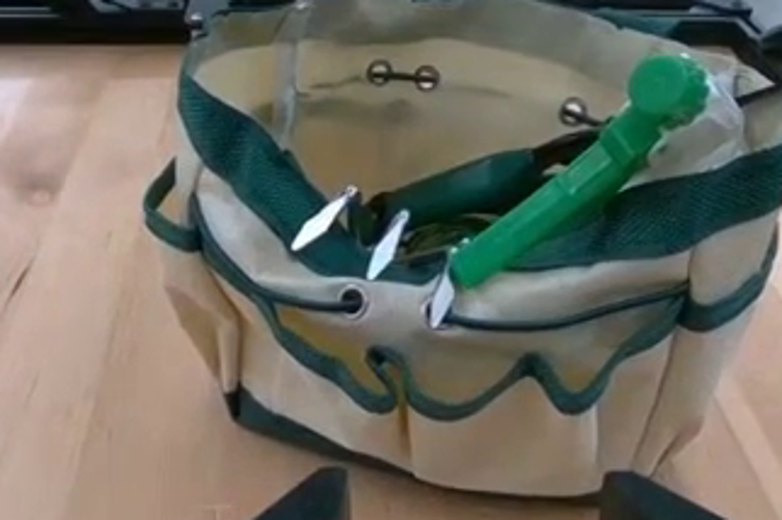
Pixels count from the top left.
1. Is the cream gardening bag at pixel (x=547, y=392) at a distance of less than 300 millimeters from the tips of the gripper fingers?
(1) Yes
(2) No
(1)
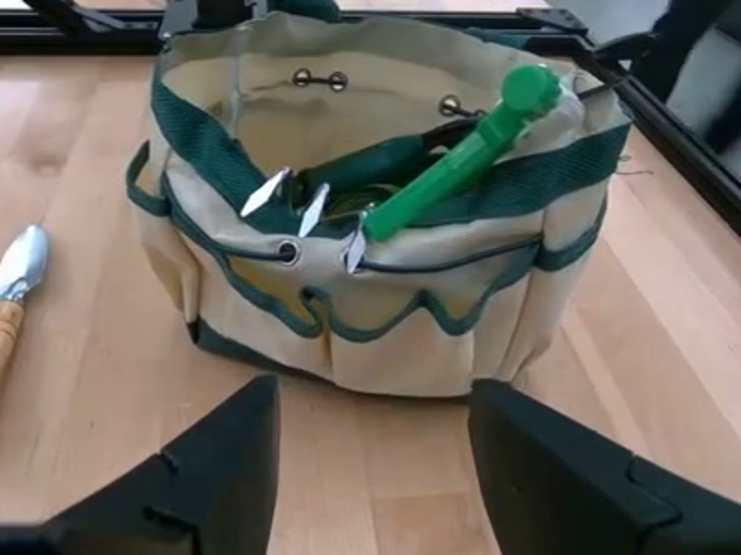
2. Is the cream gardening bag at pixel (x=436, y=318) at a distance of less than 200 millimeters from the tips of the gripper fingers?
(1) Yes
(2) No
(1)
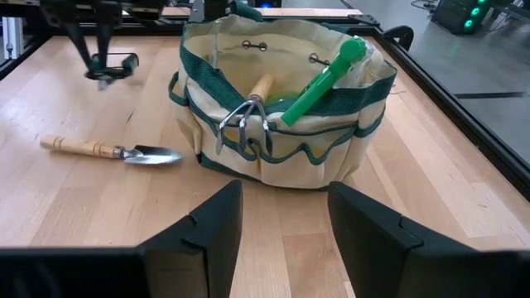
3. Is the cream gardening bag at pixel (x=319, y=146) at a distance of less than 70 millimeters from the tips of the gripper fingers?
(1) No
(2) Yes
(1)
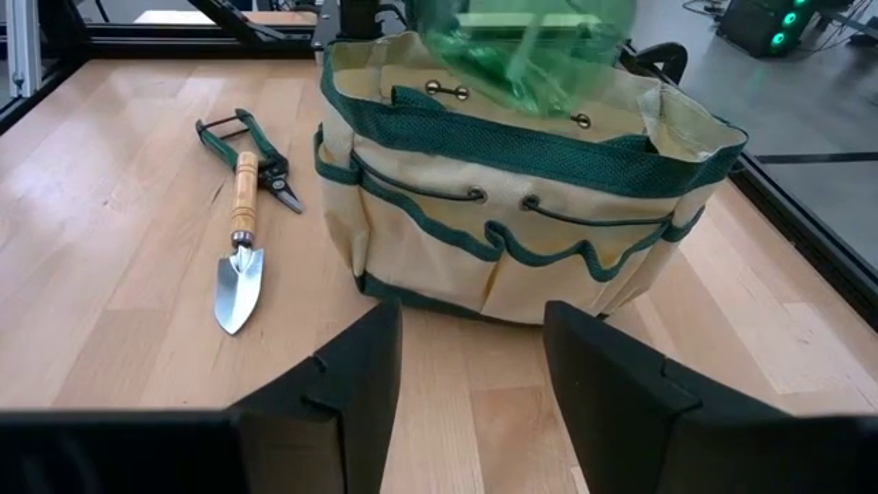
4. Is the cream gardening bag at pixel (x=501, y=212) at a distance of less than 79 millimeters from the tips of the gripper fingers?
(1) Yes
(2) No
(2)
